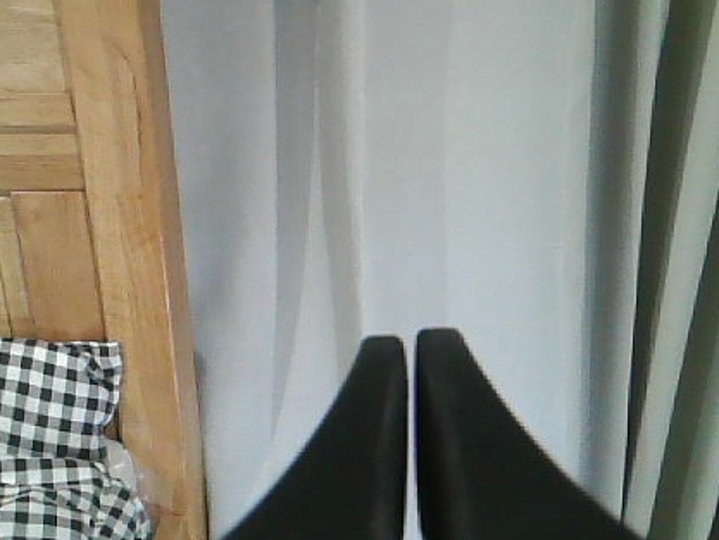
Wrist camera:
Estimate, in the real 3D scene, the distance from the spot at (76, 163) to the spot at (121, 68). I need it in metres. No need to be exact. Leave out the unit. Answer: 0.10
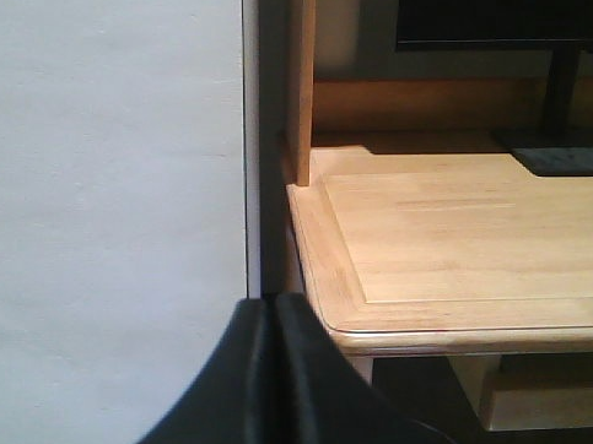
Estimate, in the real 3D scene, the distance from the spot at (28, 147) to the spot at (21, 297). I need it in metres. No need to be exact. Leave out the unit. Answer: 0.21
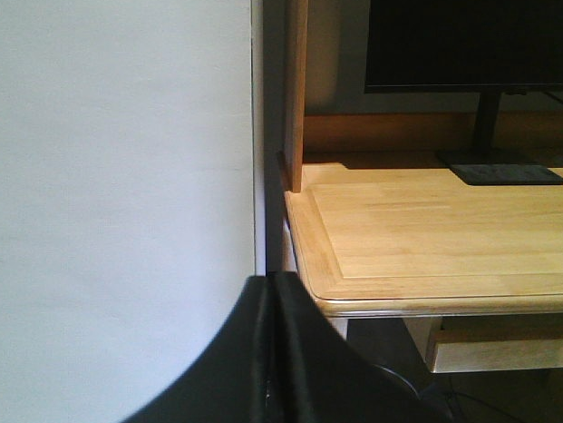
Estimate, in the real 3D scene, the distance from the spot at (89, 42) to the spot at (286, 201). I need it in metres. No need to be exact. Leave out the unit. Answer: 0.38
